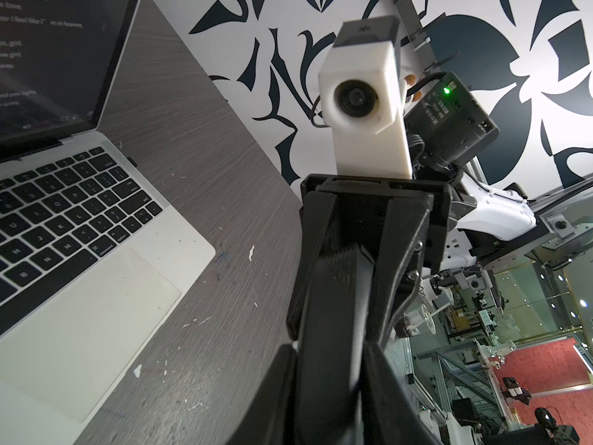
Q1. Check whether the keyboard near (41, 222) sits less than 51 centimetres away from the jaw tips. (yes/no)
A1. Yes

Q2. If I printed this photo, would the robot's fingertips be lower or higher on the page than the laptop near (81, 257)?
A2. Lower

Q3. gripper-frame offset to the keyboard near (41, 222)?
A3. Left 27.6 centimetres, down 2.8 centimetres, forward 15.4 centimetres

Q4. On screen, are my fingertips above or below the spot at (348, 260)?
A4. Below

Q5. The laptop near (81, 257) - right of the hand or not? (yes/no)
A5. No

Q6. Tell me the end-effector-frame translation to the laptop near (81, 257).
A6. Left 25.0 centimetres, down 6.4 centimetres, forward 15.1 centimetres

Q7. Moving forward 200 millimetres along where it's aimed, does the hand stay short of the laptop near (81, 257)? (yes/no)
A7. No

